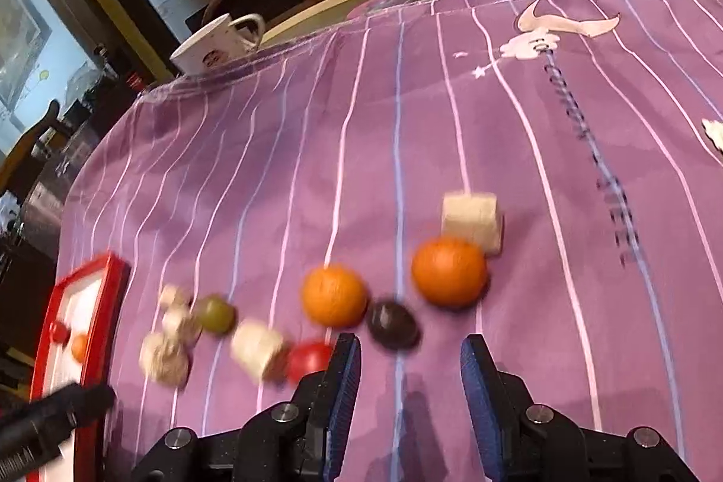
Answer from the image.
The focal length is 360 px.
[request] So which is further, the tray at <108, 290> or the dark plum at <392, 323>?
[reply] the tray
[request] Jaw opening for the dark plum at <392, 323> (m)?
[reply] 0.022 meters
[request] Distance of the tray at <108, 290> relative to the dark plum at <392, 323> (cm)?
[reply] 30.0 centimeters
